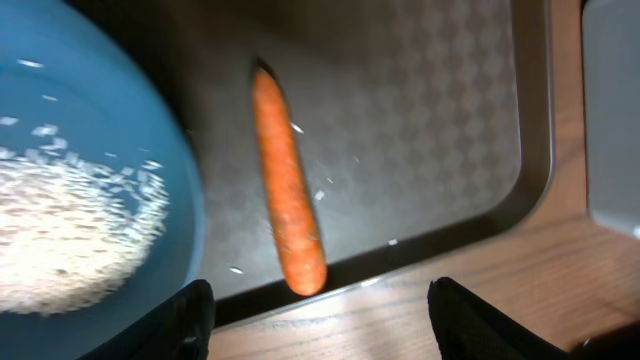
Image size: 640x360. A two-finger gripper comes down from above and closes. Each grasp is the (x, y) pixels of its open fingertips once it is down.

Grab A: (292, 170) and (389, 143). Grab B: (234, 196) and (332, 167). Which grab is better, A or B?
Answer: B

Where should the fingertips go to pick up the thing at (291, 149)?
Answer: [[247, 194], [323, 178]]

